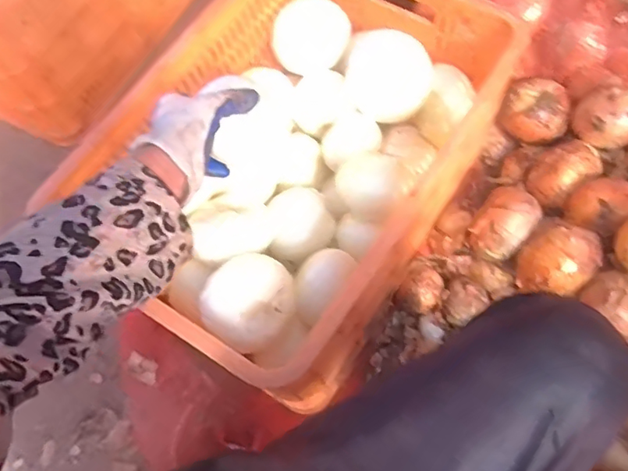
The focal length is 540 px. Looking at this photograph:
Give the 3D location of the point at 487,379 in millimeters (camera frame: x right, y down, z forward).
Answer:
(111, 92, 342)

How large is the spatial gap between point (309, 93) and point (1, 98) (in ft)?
1.60

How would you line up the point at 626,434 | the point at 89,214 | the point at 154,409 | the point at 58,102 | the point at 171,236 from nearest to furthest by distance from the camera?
the point at 89,214
the point at 171,236
the point at 626,434
the point at 154,409
the point at 58,102

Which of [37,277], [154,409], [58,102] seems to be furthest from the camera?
[58,102]

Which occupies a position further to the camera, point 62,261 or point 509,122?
point 509,122

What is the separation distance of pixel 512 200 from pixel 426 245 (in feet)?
0.52

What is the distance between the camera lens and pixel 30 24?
80.1cm

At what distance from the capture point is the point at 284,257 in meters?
0.69

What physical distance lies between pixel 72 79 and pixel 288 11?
405mm

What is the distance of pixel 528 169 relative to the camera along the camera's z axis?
0.79 m

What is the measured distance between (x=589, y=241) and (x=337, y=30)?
0.44m

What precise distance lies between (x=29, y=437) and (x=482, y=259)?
69.7 centimetres

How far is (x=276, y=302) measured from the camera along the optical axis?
581 mm

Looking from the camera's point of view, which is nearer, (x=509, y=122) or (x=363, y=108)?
(x=363, y=108)

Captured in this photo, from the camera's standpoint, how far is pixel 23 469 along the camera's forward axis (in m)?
0.78

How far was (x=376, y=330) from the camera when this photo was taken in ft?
2.56

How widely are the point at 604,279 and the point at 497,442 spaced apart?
0.41 meters

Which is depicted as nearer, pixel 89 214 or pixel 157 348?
pixel 89 214

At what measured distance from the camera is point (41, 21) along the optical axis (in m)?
0.82

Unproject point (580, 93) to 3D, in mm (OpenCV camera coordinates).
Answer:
(405, -215, 803)

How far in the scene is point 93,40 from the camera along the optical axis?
0.93 meters

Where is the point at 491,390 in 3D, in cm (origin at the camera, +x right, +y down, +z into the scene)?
(11.3, 9.8, 33.9)

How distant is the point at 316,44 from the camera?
0.77m
